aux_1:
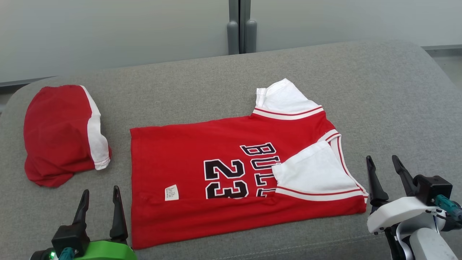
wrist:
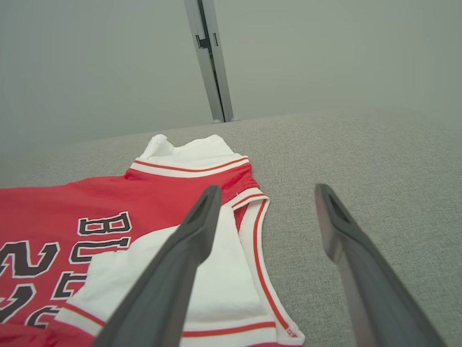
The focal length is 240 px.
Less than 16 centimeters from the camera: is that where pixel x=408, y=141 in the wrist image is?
no
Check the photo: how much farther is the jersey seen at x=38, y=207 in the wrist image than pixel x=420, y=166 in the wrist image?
The jersey seen at x=38, y=207 in the wrist image is farther by 5.8 centimeters.
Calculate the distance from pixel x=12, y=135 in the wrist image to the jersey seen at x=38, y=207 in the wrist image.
Straight line: 84.2 centimeters.
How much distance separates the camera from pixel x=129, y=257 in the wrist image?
22.6 centimeters from the camera.
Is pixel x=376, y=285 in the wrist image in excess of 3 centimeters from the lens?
yes
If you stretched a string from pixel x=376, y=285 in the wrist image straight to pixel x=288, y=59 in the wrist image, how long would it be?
roughly 78.0 centimeters
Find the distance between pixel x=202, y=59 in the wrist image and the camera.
Close to 75.0 centimeters.
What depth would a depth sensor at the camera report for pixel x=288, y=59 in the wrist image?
About 72.3 centimeters from the camera.
